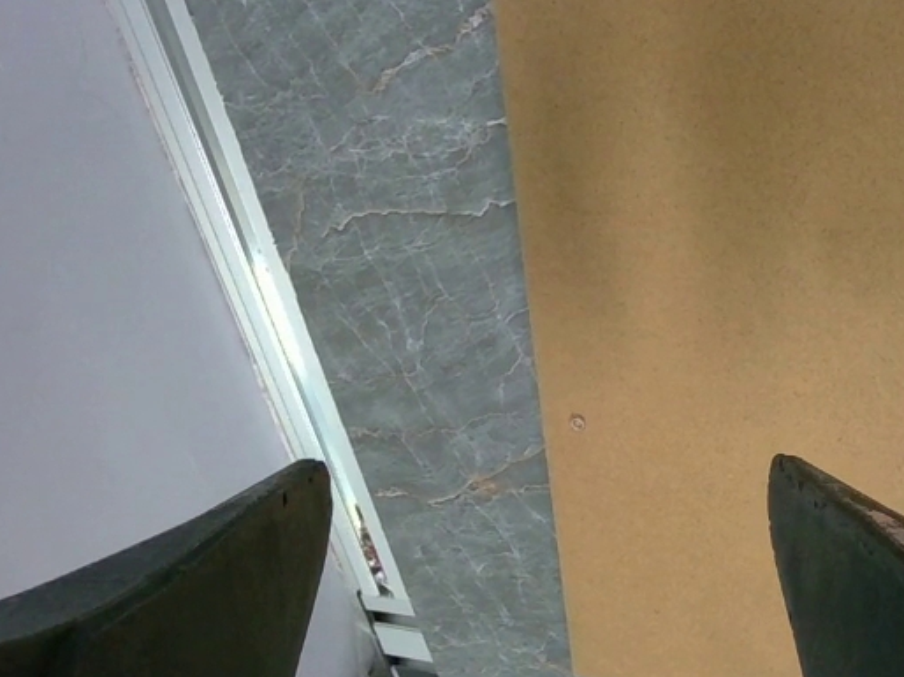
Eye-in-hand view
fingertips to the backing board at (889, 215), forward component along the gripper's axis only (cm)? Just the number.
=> 5.8
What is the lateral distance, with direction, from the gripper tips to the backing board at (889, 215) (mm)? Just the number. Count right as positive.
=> +79
